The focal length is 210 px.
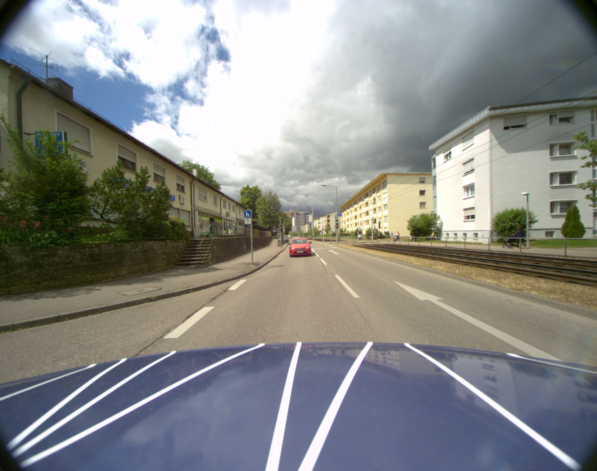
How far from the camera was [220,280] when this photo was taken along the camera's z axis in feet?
25.6

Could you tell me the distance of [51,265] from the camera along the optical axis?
593cm

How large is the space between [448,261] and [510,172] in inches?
689

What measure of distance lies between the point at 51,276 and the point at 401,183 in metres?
51.2

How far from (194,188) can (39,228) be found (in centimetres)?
1653

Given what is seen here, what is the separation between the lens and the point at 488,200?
20.8m

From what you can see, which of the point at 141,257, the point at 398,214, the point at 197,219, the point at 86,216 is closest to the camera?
the point at 86,216

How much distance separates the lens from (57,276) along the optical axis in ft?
19.6

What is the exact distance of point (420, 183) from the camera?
151ft

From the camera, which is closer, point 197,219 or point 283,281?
point 283,281

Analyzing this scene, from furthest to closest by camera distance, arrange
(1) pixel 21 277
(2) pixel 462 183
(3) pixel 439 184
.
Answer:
(3) pixel 439 184
(2) pixel 462 183
(1) pixel 21 277

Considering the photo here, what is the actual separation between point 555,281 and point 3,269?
15396mm

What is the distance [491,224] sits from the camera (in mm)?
19055

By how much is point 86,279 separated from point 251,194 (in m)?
48.2

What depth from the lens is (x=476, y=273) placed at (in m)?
8.25

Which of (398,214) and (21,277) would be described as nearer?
(21,277)

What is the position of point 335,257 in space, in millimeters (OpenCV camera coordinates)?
(2567, 1436, 14992)

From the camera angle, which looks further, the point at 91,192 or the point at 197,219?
the point at 197,219

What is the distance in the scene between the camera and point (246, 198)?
172ft

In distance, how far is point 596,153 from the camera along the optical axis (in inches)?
399

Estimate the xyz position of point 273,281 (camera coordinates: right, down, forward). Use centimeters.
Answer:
(-101, 168, 804)

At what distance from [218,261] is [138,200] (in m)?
5.73

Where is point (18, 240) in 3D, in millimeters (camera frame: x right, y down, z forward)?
(-7567, 78, 5637)
